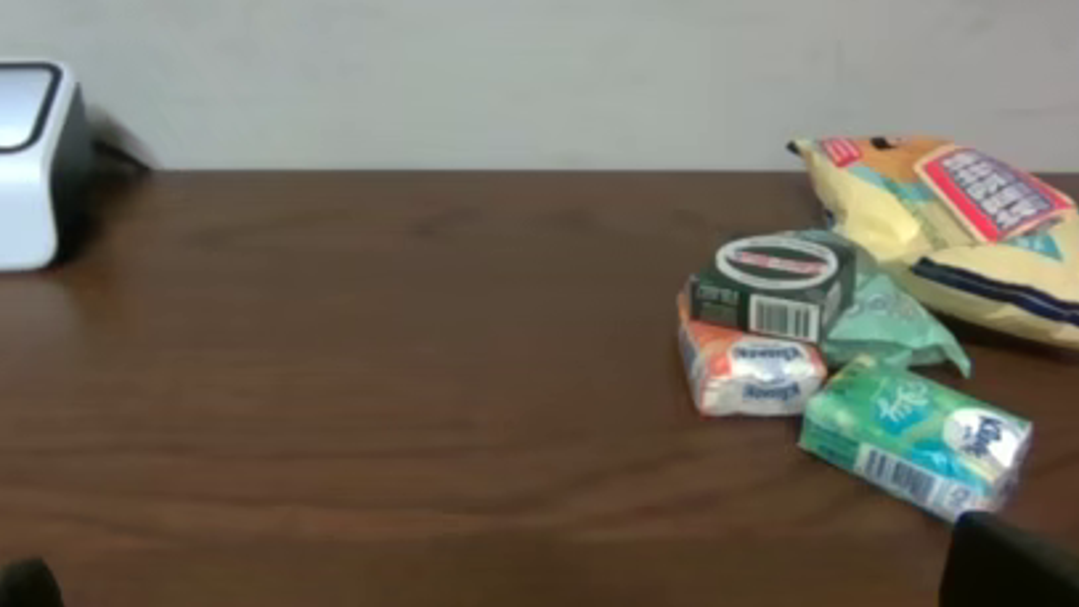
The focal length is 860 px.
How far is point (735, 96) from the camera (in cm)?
60.8
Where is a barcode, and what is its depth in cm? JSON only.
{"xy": [786, 319], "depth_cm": 38.7}
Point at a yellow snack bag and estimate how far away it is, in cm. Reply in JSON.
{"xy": [979, 221], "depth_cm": 45.4}
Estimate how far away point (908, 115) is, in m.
0.62
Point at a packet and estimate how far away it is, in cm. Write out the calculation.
Location: (897, 428)
Endpoints: (891, 491), (935, 386)
Span in the image = √((935 - 891)² + (491 - 386)²) = 114 px
Actual span ≈ 4.7 cm
Distance = focal length × actual span / span in the image = 860 × 4.7 / 114 = 35.5 cm
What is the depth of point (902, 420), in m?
0.34
